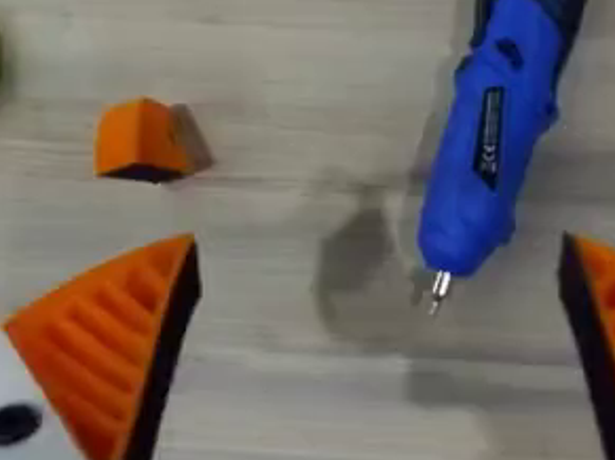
What distance is pixel (x=176, y=155) from the camera at? A rough figure will do.
40 cm

What is the true 3D distance from pixel (x=176, y=155) to pixel (x=322, y=412)? A rough figure will do.
16 cm

What's the camera depth reading for pixel (x=62, y=271)? A rough figure will do.
45 cm

Please report the distance between the lens and pixel (x=301, y=235). A rough figure will do.
43 cm

Is pixel (x=425, y=161) out past 23 cm from the camera? (Y/N)
Y

In this picture, how far from the camera is pixel (x=77, y=79)? A rough figure will do.
44 cm

What's the camera depth reading for pixel (x=17, y=296)? A rough figure will do.
45 cm

So how far away from us is pixel (x=322, y=412) in this picture? A rough figure will do.
43 cm

